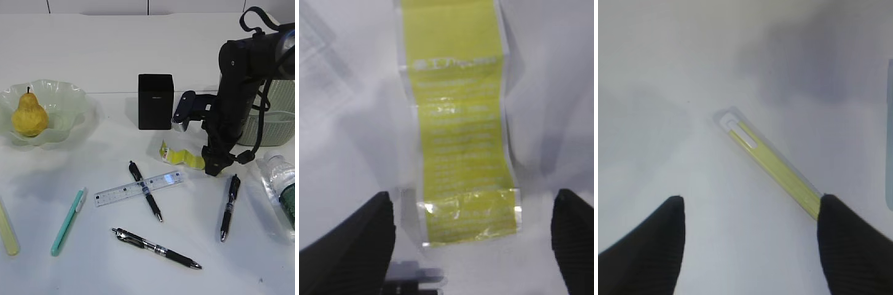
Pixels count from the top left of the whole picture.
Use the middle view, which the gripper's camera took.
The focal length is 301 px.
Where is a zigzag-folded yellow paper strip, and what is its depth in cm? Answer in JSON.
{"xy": [461, 142], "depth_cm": 12.3}
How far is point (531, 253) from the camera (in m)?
0.146
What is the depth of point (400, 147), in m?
0.124
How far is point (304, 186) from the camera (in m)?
0.124
